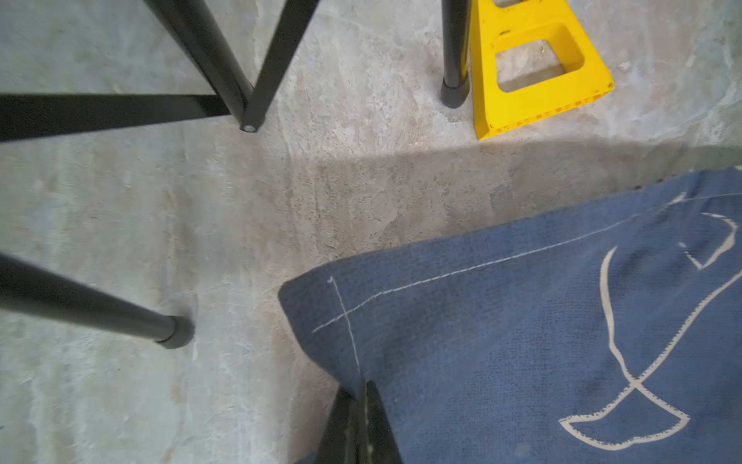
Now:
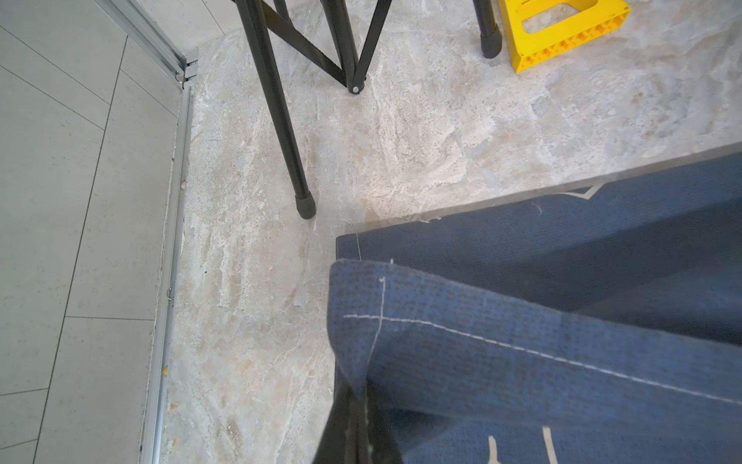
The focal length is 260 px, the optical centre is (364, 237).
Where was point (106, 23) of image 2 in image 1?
out of view
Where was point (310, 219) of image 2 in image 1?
[185, 342]
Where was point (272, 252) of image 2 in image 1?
[125, 393]
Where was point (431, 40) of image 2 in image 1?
[372, 49]
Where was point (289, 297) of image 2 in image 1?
[162, 460]
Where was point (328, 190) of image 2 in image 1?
[212, 294]
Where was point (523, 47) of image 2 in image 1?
[493, 115]
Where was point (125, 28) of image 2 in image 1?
out of view
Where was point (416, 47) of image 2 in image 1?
[350, 56]
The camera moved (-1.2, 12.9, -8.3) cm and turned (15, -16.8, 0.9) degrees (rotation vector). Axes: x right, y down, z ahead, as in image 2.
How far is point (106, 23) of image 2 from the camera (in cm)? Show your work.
Match in image 1: out of view, so can't triangulate
Depth ≈ 34.1 cm
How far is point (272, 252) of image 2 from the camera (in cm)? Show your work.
Match in image 1: (125, 393)
Lens distortion: small, but non-square pixels can throw off triangulation
Depth ≈ 25.9 cm
